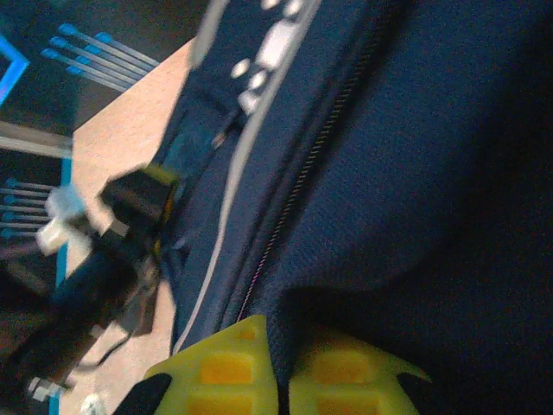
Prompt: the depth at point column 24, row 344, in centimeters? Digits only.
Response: 24.3

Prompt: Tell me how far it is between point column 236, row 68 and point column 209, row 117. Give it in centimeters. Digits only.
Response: 5.2

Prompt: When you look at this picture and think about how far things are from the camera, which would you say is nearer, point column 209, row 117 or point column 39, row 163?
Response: point column 209, row 117

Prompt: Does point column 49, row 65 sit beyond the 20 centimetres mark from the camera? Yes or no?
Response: yes

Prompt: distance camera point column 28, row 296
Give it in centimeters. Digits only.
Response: 23.7

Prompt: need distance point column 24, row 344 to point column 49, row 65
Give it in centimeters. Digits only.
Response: 46.2

